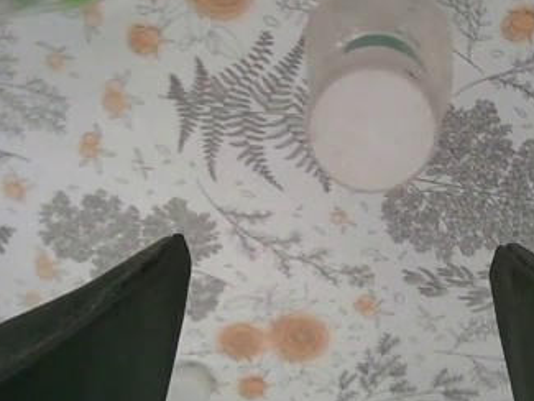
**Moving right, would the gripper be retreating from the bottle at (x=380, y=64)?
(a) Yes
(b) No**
b

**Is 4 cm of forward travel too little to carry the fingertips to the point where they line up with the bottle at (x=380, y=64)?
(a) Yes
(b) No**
a

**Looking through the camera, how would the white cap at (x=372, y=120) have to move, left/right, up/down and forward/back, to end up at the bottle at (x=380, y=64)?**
right by 0.2 cm, up by 1.5 cm and back by 0.5 cm

